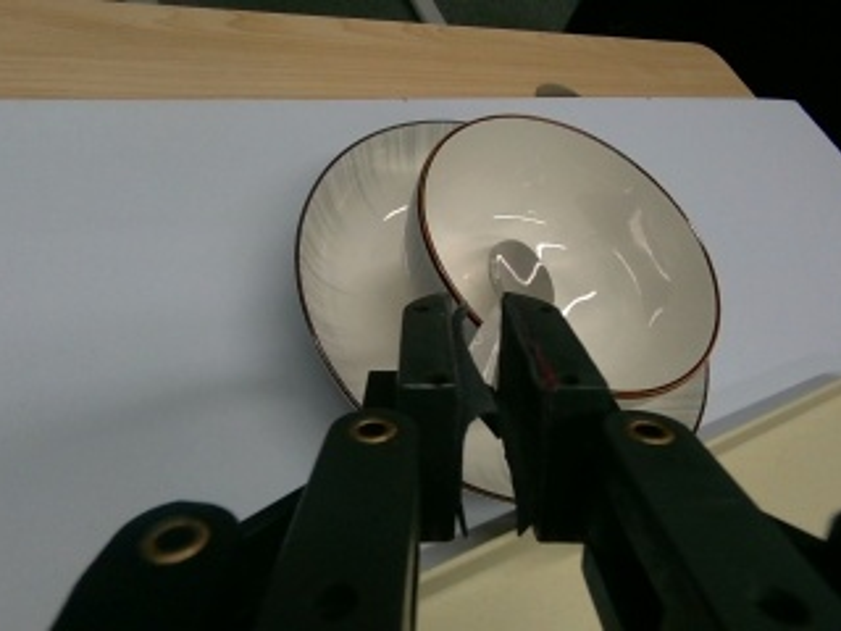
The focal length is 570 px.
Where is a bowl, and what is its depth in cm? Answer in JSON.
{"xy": [526, 182], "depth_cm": 22.5}
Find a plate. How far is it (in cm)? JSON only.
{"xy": [353, 280], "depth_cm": 23.2}
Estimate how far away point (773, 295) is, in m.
0.340
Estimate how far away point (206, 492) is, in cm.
18.2
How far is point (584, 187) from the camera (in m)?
0.230
